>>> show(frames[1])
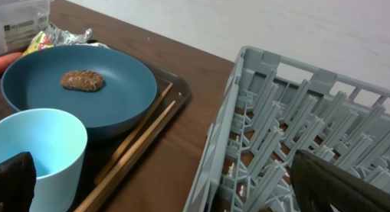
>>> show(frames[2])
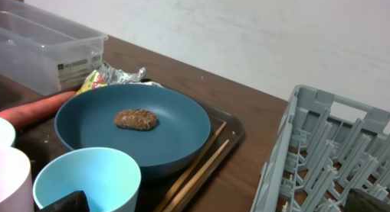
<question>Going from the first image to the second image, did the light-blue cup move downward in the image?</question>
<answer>yes</answer>
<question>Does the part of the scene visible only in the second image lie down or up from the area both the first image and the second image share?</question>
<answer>up</answer>
